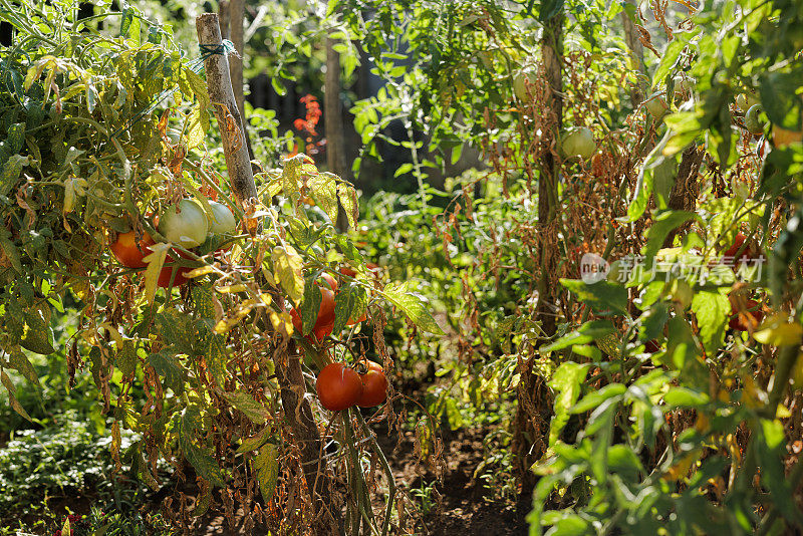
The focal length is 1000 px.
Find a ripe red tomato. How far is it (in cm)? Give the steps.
Location: (321, 318)
Endpoints: (302, 332), (333, 292)
Size in the image = √((333 - 302)² + (332 - 292)²) = 51 px
Real size ≈ 8.3 cm
Depth = focal length × real size / size in the image = 1000 × 8.3 / 51 = 162.7 cm
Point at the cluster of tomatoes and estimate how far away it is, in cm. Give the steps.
Location: (177, 232)
Endpoints: (120, 263), (231, 211)
Size in the image = √((231 - 120)² + (263 - 211)²) = 123 px
Real size ≈ 18.3 cm
Depth = focal length × real size / size in the image = 1000 × 18.3 / 123 = 148.8 cm
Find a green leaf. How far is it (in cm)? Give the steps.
Location: (646, 181)
Endpoints: (630, 221), (667, 131)
Size in the image = √((667 - 630)² + (221 - 131)²) = 97 px
Real size ≈ 12.2 cm
Depth = focal length × real size / size in the image = 1000 × 12.2 / 97 = 125.8 cm
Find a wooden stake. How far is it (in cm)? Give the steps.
Location: (226, 111)
Endpoints: (204, 13), (248, 212)
Size in the image = √((248 - 204)² + (212 - 13)²) = 204 px
Real size ≈ 34.2 cm
Depth = focal length × real size / size in the image = 1000 × 34.2 / 204 = 167.6 cm
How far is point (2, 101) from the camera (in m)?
1.525
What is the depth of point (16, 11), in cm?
156.8
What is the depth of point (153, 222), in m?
1.523
